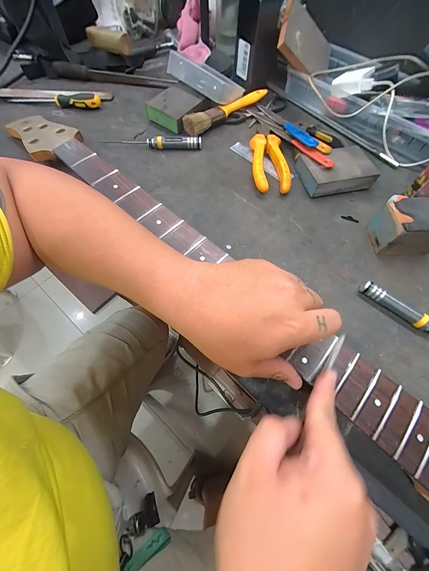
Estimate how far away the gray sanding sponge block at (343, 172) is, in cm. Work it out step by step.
Opposite edges: (298, 178), (375, 165)
Actual size across the line of sight ≈ 11.9 cm
Apparent size = √((375 - 298)² + (178 - 165)²) = 78 px
Focal length ≈ 230 px
Depth = focal length · actual size / apparent size = 230 · 11.9 / 78 = 35.1 cm
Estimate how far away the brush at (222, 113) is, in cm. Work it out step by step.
Opposite edges: (182, 124), (267, 93)
Actual size across the line of sight ≈ 16.2 cm
Apparent size = √((267 - 182)² + (124 - 93)²) = 90 px
Depth = focal length · actual size / apparent size = 230 · 16.2 / 90 = 41.4 cm
